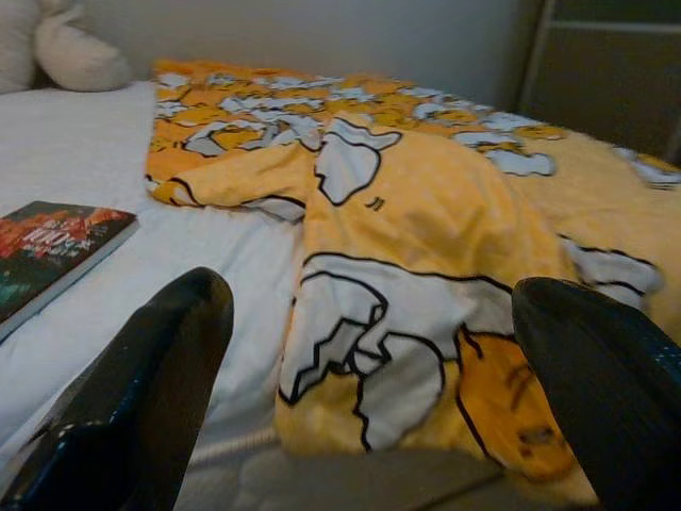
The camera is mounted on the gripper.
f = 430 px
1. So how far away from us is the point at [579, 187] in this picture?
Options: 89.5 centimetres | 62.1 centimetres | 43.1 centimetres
62.1 centimetres
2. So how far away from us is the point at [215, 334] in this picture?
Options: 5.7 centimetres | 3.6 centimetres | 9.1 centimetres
9.1 centimetres
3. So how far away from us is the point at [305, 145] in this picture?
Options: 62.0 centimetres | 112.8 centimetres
62.0 centimetres
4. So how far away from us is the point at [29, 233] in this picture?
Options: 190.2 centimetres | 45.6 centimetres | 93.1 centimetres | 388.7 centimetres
45.6 centimetres
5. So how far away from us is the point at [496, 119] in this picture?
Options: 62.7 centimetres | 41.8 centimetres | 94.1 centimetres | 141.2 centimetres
94.1 centimetres
